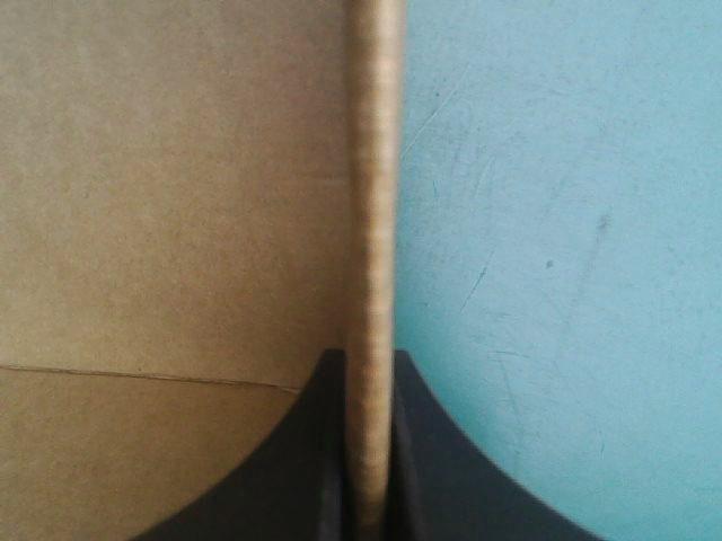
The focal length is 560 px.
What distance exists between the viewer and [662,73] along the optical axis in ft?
1.048

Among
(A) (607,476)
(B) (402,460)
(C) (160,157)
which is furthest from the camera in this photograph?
(A) (607,476)

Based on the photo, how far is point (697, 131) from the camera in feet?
1.038

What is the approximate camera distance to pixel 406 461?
7.8 cm

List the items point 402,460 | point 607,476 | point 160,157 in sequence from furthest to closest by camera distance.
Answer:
point 607,476 > point 160,157 > point 402,460

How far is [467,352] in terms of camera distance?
31.5 cm

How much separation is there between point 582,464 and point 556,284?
99 mm

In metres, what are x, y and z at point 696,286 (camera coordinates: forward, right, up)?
(0.311, 0.186, -0.024)

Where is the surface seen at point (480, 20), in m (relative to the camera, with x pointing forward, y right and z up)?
(0.327, 0.070, 0.130)

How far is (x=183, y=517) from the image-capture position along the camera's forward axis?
0.062 meters

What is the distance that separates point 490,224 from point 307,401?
0.800 feet

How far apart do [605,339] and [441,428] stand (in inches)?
10.09

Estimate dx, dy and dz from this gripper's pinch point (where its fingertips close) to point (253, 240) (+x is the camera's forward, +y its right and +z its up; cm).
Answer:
(4.2, -3.3, 3.3)

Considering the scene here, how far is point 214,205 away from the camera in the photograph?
0.162 m

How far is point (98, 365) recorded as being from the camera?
0.180 m

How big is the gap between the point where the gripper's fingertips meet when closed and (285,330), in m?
0.055

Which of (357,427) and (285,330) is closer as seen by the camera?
(357,427)

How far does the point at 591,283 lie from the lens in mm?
314

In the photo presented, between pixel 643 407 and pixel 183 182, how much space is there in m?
0.275

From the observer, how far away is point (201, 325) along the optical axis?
17.3 centimetres

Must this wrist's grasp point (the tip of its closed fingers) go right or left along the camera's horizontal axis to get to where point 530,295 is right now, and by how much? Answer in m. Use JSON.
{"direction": "right", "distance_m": 0.095}

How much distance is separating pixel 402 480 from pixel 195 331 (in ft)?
0.372

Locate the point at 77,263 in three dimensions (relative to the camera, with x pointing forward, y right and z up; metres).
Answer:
(0.172, -0.086, -0.006)

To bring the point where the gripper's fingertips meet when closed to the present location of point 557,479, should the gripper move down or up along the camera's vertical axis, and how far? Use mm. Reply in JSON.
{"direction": "down", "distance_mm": 97}

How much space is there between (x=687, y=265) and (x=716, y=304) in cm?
2.6

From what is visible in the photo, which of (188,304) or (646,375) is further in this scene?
(646,375)
